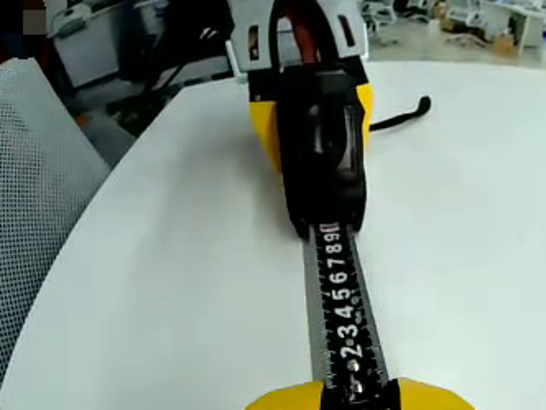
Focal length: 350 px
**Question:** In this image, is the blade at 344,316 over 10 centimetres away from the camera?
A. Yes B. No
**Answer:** A

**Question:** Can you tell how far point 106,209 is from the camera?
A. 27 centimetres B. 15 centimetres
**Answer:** A

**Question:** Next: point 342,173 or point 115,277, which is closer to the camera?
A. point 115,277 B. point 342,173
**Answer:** B

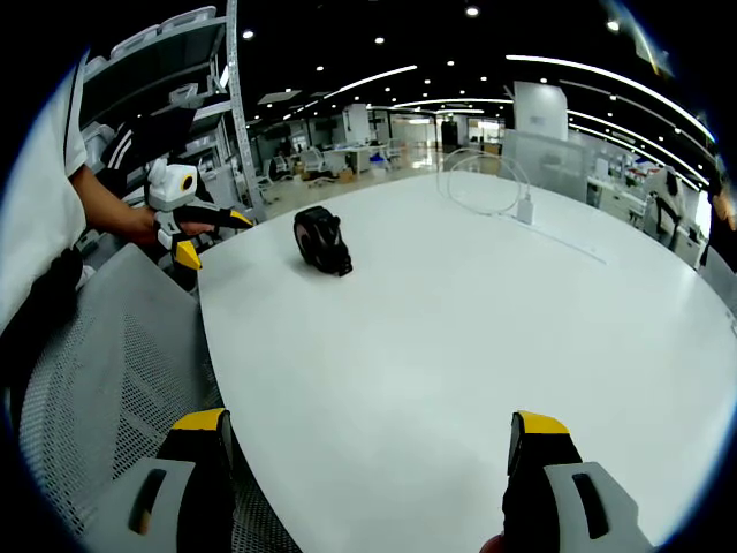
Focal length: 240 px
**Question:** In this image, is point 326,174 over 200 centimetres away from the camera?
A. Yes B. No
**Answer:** A

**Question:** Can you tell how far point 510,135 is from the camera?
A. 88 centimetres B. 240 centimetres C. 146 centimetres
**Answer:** A

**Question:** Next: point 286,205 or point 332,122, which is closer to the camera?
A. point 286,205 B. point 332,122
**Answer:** A

